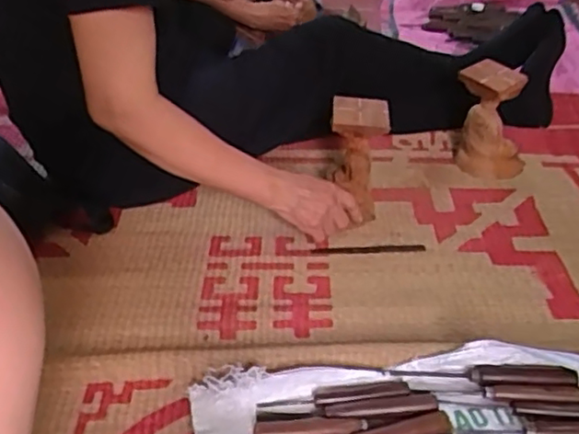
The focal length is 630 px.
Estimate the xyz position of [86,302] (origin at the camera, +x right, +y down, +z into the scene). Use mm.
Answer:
(-253, 107, 790)

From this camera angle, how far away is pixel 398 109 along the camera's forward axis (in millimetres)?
1157

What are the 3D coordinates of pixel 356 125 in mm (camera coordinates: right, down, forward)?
(91, -123, 854)

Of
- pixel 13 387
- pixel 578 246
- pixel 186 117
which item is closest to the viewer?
pixel 13 387

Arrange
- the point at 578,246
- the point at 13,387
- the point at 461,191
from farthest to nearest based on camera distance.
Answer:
the point at 461,191
the point at 578,246
the point at 13,387

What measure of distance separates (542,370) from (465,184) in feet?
1.50

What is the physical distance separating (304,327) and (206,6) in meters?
0.80

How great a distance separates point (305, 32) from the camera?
1.01 meters

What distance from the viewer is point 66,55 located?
791 mm

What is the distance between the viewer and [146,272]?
2.781 feet

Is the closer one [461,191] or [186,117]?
[186,117]

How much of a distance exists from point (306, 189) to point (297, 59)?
280 millimetres

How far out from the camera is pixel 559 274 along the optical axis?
872mm

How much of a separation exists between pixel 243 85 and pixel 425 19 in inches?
34.56

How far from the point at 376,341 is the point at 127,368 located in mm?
288

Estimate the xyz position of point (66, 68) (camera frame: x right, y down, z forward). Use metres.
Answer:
(-0.284, -0.189, 0.806)

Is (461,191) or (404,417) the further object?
(461,191)

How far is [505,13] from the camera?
1.70 m

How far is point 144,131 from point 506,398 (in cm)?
50.5

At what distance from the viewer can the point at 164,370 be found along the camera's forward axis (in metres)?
0.71

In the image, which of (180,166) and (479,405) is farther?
(180,166)

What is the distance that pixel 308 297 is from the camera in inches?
32.31

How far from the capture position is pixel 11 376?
245mm
